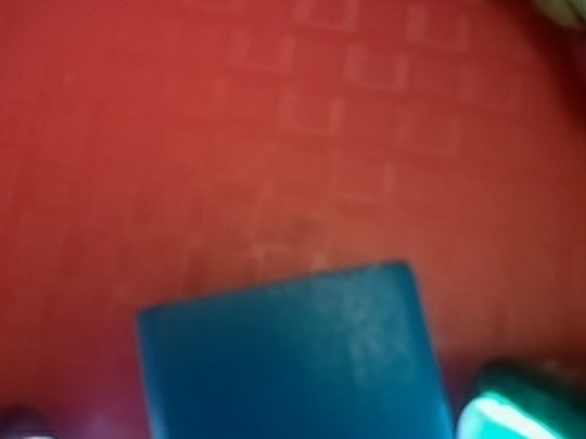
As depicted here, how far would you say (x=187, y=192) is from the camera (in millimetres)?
68

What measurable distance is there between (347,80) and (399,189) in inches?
0.65

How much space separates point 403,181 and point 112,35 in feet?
0.145

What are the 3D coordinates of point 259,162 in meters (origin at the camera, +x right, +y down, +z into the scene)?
(-0.004, -0.008, 0.070)

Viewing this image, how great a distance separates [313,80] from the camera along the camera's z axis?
73mm

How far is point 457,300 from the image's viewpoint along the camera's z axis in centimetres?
6.8

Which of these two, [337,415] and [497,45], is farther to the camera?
[497,45]

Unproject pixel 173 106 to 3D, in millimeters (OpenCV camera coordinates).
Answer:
(-16, -15, 71)

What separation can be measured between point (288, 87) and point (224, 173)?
0.049ft

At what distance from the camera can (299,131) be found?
71 millimetres

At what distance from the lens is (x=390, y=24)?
76 mm

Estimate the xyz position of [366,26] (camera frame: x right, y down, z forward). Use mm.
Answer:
(10, -27, 76)

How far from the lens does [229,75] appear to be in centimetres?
7.2

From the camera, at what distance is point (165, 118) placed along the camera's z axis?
2.77 inches

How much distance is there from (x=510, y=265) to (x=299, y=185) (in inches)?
1.16

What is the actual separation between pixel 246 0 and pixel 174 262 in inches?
1.51

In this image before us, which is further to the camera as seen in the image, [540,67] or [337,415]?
[540,67]

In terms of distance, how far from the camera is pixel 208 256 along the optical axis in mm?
67

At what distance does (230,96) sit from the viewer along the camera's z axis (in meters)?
0.072
